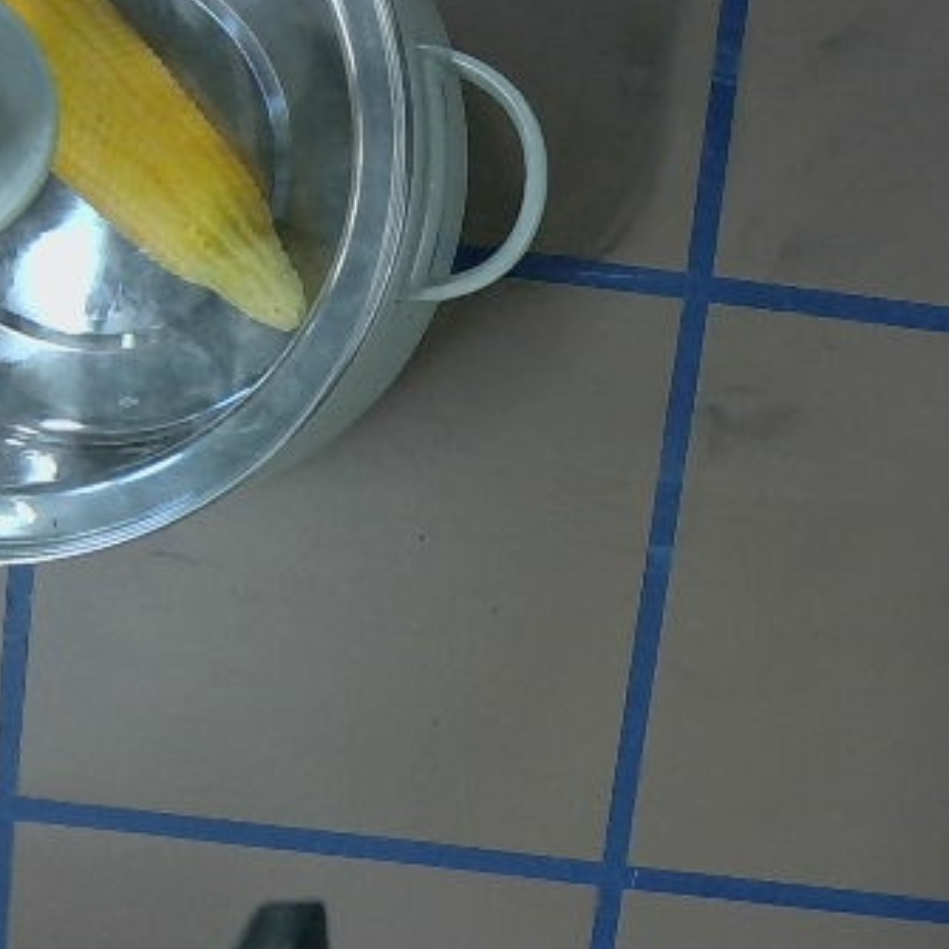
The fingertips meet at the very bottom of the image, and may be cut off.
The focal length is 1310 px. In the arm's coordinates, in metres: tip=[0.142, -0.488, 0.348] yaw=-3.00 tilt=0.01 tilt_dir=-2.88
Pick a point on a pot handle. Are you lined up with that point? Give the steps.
Pot handle: pixel (533, 171)
Where the gripper would land: (643, 504)
Offset right in the image ≈ -0.032 m
Offset up in the image ≈ 0.114 m
Image right, in the arm's axes = (cos(yaw), sin(yaw)) = (cos(-3.00), sin(-3.00)) = (-0.990, -0.141)
Image up, in the arm's axes = (-sin(yaw), cos(yaw)) = (0.141, -0.990)
Move = offset right · image right + offset up · image up = -0.032 · (-0.990, -0.141) + 0.114 · (0.141, -0.990) = (0.048, -0.108) m
Target = tip + move = (0.142, -0.488) + (0.048, -0.108) = (0.190, -0.596) m
Distance to move = √(0.048² + (-0.108)²) = 0.118 m
Lined up (within 0.02 m)? 0.118 ≥ 0.02, so no
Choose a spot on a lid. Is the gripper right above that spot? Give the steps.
Lid: pixel (77, 349)
Where the gripper would land: (643, 504)
Offset right in the image ≈ -0.182 m
Offset up in the image ≈ 0.064 m
Image right, in the arm's axes = (cos(yaw), sin(yaw)) = (cos(-3.00), sin(-3.00)) = (-0.990, -0.141)
Image up, in the arm's axes = (-sin(yaw), cos(yaw)) = (0.141, -0.990)
Move = offset right · image right + offset up · image up = -0.182 · (-0.990, -0.141) + 0.064 · (0.141, -0.990) = (0.189, -0.038) m
Target = tip + move = (0.142, -0.488) + (0.189, -0.038) = (0.331, -0.526) m
Distance to move = √(0.189² + (-0.038)²) = 0.193 m
Lined up (within 0.02 m)? 0.193 ≥ 0.02, so no
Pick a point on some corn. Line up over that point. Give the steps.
Corn: pixel (134, 140)
Where the gripper would land: (643, 504)
Offset right in the image ≈ -0.153 m
Offset up in the image ≈ 0.128 m
Image right, in the arm's axes = (cos(yaw), sin(yaw)) = (cos(-3.00), sin(-3.00)) = (-0.990, -0.141)
Image up, in the arm's axes = (-sin(yaw), cos(yaw)) = (0.141, -0.990)
Move = offset right · image right + offset up · image up = -0.153 · (-0.990, -0.141) + 0.128 · (0.141, -0.990) = (0.170, -0.105) m
Target = tip + move = (0.142, -0.488) + (0.170, -0.105) = (0.312, -0.593) m
Distance to move = √(0.170² + (-0.105)²) = 0.200 m
Already lined up (within 0.02 m)? 0.200 ≥ 0.02, so no
